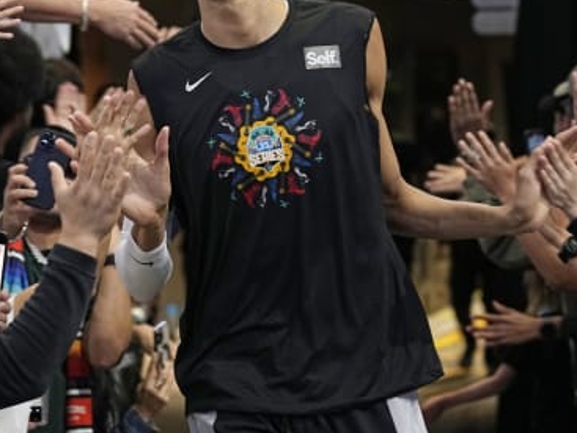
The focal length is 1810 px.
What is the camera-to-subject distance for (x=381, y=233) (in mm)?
4416

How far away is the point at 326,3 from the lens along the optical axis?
4.65 meters

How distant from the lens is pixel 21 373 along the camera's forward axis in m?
3.03

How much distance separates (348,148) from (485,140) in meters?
0.52

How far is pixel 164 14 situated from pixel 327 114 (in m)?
17.8

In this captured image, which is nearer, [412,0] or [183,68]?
[183,68]

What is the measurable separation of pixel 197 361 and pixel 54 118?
7.62 feet

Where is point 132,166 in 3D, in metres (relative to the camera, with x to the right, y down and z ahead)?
(-0.37, -0.12, 4.28)

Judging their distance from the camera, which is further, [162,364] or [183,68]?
[162,364]

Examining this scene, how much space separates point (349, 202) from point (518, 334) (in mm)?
2843

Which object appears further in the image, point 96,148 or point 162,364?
point 162,364

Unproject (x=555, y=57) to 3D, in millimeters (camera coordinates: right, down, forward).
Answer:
(1518, -902, 10311)

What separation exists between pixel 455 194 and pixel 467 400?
6.99ft

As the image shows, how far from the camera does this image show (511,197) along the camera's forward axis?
458 centimetres

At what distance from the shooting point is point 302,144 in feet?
14.3

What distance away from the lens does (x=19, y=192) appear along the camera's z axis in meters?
4.49

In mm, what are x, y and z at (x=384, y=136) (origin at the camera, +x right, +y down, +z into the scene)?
(241, -201, 4552)

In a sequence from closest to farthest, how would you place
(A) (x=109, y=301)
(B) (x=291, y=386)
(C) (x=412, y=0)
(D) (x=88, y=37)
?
(B) (x=291, y=386) < (A) (x=109, y=301) < (D) (x=88, y=37) < (C) (x=412, y=0)

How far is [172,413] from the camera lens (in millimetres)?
12176

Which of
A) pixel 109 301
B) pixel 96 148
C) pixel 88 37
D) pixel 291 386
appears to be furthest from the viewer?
pixel 88 37

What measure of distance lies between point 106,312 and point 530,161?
129 cm

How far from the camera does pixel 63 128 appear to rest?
5934mm

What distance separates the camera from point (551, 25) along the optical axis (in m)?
10.4
